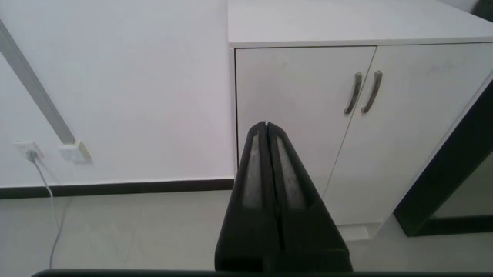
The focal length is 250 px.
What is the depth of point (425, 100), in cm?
51.7
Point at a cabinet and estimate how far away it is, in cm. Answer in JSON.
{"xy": [338, 92], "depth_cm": 48.8}
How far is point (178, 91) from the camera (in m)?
0.778
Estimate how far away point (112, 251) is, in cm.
93.4
